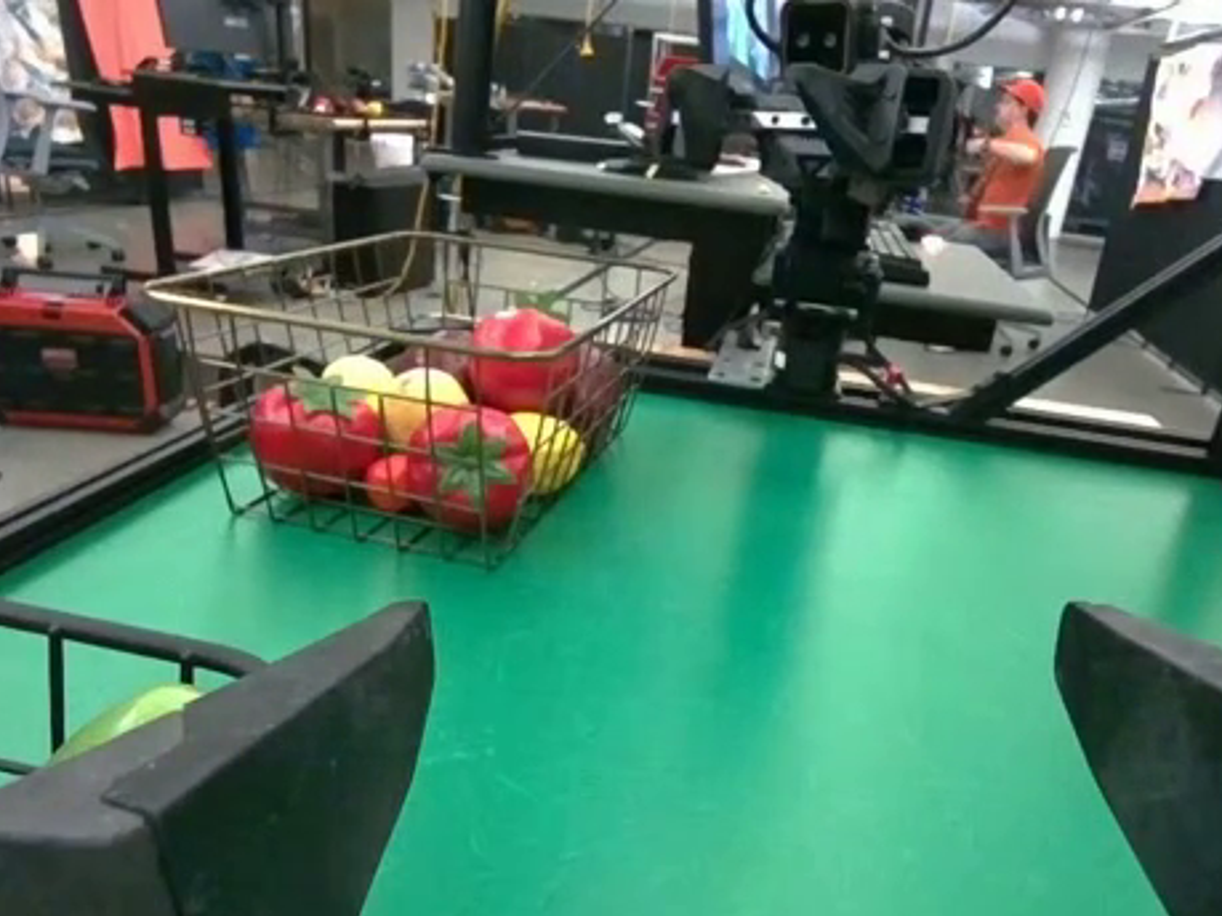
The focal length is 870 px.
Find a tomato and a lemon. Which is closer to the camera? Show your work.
Tomato: pixel (312, 422), depth ≈ 47.2 cm
Lemon: pixel (555, 443), depth ≈ 51.9 cm
Compare the depths: 47.2 < 51.9
Closer: tomato
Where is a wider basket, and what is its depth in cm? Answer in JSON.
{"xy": [374, 461], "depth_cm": 47.8}
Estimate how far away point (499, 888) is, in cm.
27.2
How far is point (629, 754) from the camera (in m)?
0.333
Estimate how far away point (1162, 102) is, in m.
4.242
